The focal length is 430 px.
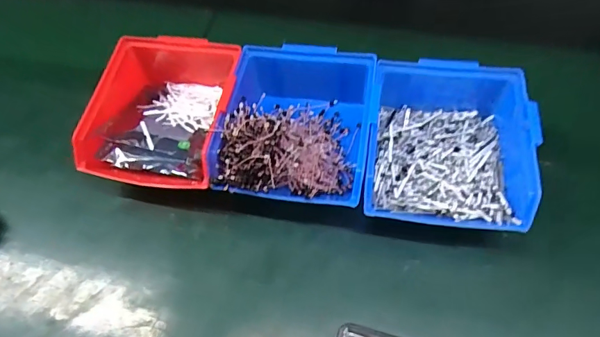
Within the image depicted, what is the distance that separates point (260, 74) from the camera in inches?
16.22

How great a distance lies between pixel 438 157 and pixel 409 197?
4.6 centimetres

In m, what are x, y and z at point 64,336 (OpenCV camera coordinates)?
(-0.181, 0.130, 0.331)

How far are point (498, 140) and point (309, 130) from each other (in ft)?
0.547

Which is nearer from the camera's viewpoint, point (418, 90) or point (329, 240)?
point (329, 240)

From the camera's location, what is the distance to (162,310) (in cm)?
33.9

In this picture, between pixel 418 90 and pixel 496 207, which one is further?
pixel 418 90

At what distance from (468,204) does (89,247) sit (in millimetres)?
318

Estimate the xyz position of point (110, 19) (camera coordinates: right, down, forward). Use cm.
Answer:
(-57.0, -45.1, 129.1)

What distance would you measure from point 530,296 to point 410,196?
4.72 inches

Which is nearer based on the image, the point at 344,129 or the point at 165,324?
the point at 165,324

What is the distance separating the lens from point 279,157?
1.124 feet

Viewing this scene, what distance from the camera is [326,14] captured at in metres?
1.573

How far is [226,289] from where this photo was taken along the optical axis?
34.2cm

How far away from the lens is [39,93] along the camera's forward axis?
491 mm

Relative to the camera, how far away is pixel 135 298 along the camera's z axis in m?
0.346

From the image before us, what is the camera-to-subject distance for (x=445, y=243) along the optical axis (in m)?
0.352

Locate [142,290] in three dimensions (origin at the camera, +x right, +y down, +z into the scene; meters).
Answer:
(-0.128, 0.100, 0.349)

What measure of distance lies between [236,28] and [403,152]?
49.03 inches

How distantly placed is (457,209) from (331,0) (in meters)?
1.360

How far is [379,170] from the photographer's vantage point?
14.54 inches
